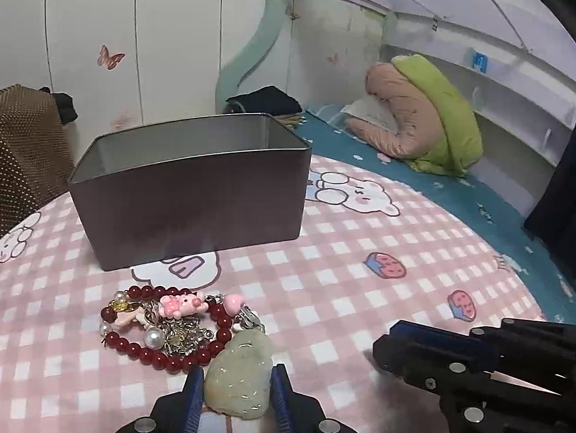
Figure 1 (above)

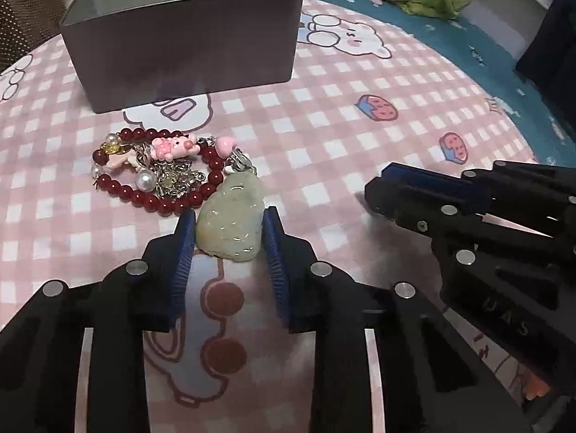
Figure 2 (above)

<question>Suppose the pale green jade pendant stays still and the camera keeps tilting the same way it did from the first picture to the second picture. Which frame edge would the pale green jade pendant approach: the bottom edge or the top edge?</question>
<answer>The top edge</answer>
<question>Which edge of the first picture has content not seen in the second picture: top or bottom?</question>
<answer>Top</answer>
